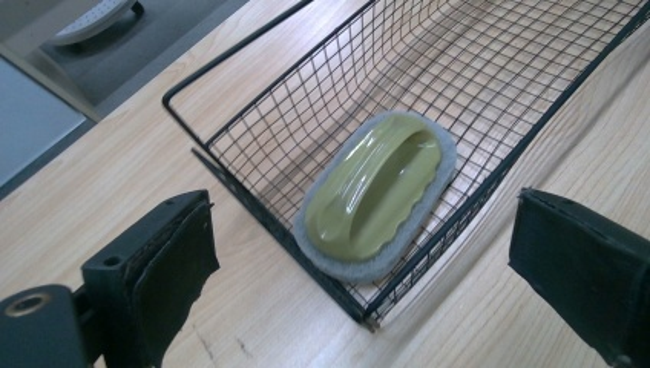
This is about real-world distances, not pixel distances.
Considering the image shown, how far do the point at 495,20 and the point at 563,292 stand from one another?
31.1cm

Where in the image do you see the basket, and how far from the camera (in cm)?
(272, 221), 25.2 cm

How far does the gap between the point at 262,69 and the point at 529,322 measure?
1.034 ft

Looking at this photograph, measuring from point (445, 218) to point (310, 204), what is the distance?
3.75 inches

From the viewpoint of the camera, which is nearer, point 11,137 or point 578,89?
point 578,89

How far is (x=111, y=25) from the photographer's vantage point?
1572mm

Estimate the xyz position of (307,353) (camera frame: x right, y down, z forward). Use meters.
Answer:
(-0.012, 0.110, 0.216)

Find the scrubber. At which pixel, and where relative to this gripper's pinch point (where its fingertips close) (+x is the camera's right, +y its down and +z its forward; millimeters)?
[376,193], offset (23, -1, 101)

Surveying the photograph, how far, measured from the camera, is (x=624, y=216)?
0.695 ft

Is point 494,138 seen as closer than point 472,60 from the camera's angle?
Yes

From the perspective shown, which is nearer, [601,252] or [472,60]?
[601,252]

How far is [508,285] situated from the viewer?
0.686ft

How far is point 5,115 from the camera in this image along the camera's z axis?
104.1 cm

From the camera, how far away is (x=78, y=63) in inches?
58.75

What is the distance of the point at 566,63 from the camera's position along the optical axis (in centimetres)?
27.2

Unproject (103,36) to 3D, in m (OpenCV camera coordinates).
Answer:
(-1.042, -0.697, 1.550)

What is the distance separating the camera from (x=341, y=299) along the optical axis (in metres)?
0.21

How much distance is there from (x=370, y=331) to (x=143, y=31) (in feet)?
5.66

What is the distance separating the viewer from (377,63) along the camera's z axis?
31.5cm
